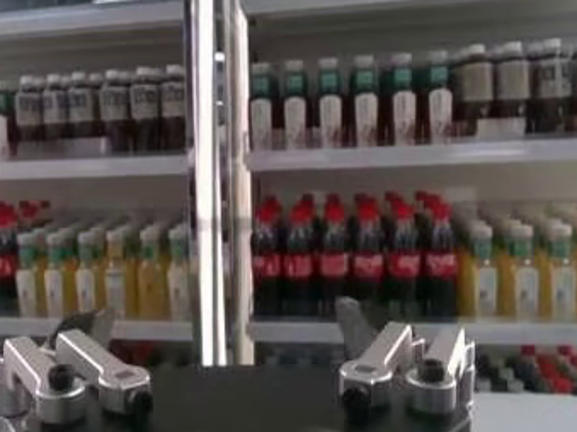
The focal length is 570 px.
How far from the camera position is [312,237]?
3.903 feet

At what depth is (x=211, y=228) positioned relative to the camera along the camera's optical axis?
3.518 feet

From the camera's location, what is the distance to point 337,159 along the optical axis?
3.779 ft

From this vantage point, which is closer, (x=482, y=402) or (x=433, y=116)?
(x=482, y=402)

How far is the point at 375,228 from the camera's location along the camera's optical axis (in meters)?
1.167

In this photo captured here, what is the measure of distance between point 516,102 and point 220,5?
0.619 m

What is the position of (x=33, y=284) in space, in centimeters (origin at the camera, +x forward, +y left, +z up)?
(121.4, 57.4, -15.6)

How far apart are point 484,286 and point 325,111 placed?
1.516ft

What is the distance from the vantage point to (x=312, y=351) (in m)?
1.354

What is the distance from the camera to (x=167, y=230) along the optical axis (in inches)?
48.83

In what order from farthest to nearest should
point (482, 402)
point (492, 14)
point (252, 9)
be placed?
point (492, 14)
point (252, 9)
point (482, 402)

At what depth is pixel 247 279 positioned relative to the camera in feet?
3.898

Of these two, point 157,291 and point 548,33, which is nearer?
point 157,291

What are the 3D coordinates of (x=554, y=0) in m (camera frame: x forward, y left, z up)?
(1.270, -0.564, 0.462)

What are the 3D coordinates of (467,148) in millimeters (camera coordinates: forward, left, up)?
(1134, -339, 130)

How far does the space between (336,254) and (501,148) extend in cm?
37.3

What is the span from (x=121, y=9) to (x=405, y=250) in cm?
78.6

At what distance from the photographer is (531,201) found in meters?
1.433

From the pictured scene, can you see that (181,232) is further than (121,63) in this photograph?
No

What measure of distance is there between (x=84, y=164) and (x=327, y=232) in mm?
537

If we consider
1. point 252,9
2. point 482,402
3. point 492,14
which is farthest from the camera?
point 492,14

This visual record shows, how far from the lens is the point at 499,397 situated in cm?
66.8

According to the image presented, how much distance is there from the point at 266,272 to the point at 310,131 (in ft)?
1.014
